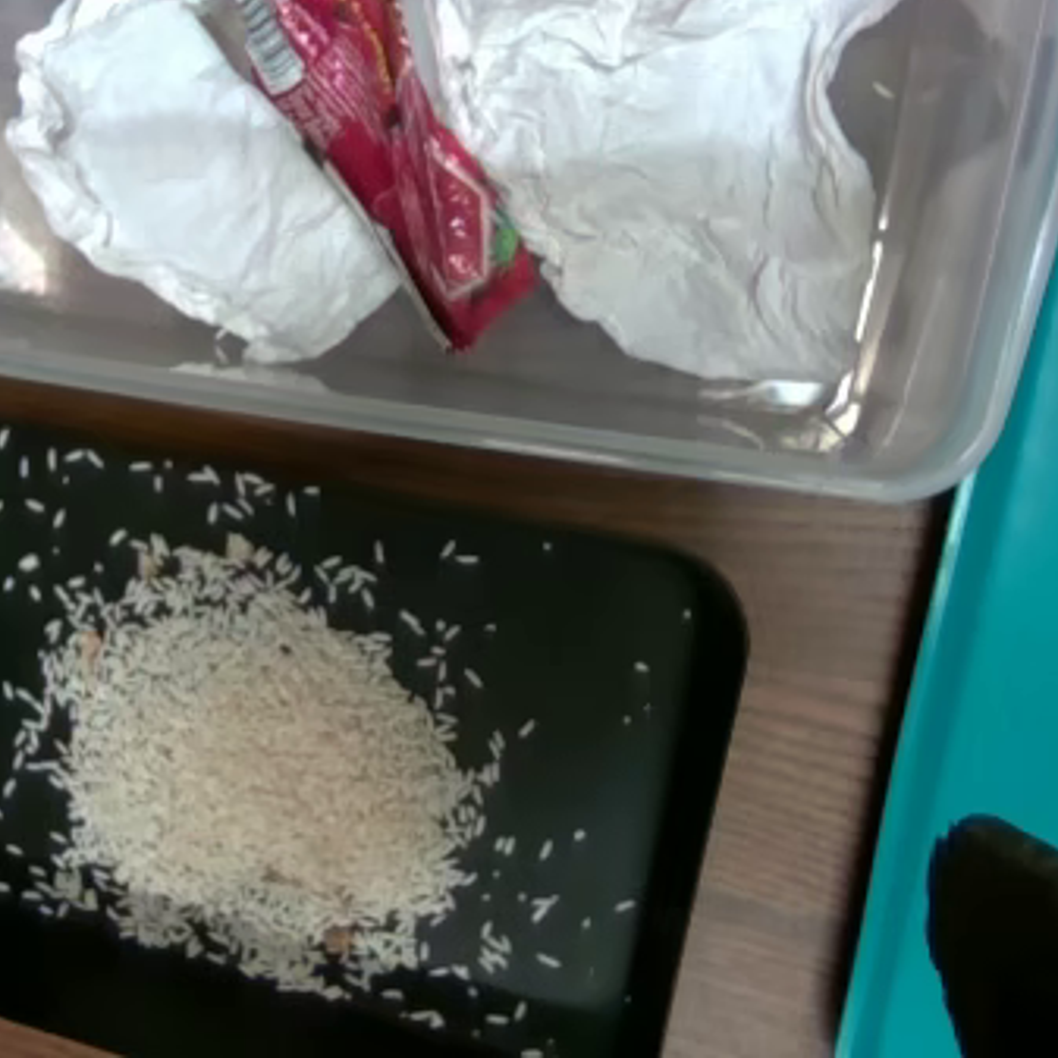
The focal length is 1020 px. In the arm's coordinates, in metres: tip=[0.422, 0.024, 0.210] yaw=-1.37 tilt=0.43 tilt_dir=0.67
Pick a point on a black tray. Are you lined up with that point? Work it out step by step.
Black tray: pixel (594, 604)
Where the gripper would land: (587, 557)
Offset right in the image ≈ 0.003 m
Offset up in the image ≈ -0.015 m
Image right, in the arm's axes = (cos(yaw), sin(yaw)) = (cos(-1.37), sin(-1.37)) = (0.199, -0.980)
Image up, in the arm's axes = (-sin(yaw), cos(yaw)) = (0.980, 0.199)
Move = offset right * image right + offset up * image up = 0.003 * (0.199, -0.980) + (-0.015) * (0.980, 0.199) = (-0.014, -0.006) m
Goal = tip + move = (0.422, 0.024) + (-0.014, -0.006) = (0.408, 0.018) m
Distance to move = sqrt((-0.014)^2 + (-0.006)^2) = 0.015 m
Lined up (within 0.02 m)? 0.015 < 0.02, so yes
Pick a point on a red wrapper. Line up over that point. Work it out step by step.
Red wrapper: pixel (324, 23)
Where the gripper would land: (587, 557)
Offset right in the image ≈ -0.070 m
Offset up in the image ≈ 0.144 m
Image right, in the arm's axes = (cos(yaw), sin(yaw)) = (cos(-1.37), sin(-1.37)) = (0.199, -0.980)
Image up, in the arm's axes = (-sin(yaw), cos(yaw)) = (0.980, 0.199)
Move = offset right * image right + offset up * image up = -0.070 * (0.199, -0.980) + 0.144 * (0.980, 0.199) = (0.127, 0.097) m
Goal = tip + move = (0.422, 0.024) + (0.127, 0.097) = (0.549, 0.121) m
Distance to move = sqrt(0.127^2 + 0.097^2) = 0.160 m
Lined up to begin with (within 0.02 m)? 0.160 >= 0.02, so no
